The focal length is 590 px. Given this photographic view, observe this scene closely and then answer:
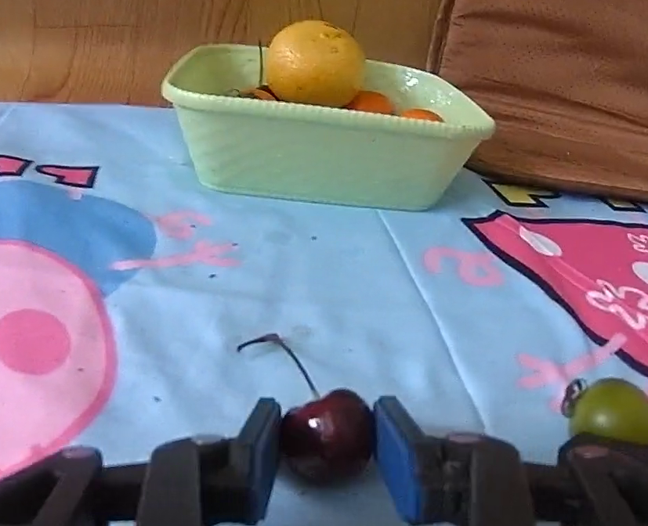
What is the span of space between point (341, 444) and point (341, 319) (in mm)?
85

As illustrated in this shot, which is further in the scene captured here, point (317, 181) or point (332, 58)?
point (332, 58)

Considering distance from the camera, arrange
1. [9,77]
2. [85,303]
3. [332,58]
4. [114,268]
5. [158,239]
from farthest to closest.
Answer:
1. [9,77]
2. [332,58]
3. [158,239]
4. [114,268]
5. [85,303]

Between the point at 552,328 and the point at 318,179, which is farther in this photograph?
the point at 318,179

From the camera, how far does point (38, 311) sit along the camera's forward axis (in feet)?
0.652

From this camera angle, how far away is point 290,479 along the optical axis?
0.511 ft

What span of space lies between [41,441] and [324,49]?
29.2 cm

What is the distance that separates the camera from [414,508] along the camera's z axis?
0.101m

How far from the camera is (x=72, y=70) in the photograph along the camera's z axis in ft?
1.405

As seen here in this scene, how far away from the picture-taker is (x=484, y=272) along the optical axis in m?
0.267

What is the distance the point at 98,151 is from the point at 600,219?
31.5 centimetres

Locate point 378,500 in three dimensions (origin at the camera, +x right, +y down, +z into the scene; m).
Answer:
(0.015, 0.067, 0.154)

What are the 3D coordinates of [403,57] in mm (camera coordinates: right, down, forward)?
(68, -179, 484)

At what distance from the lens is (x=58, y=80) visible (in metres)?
0.424

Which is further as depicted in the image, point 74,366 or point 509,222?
point 509,222

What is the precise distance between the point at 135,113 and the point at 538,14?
0.343 m

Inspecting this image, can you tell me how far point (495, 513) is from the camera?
0.074m

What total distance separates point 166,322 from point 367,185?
13.6 cm

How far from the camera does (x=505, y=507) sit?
0.247 ft

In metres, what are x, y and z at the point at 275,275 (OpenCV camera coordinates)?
(-0.020, 0.005, 0.241)

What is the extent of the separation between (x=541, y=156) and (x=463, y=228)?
15.0cm

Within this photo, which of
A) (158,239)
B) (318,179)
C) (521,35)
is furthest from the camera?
(521,35)

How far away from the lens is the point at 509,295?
0.253 m
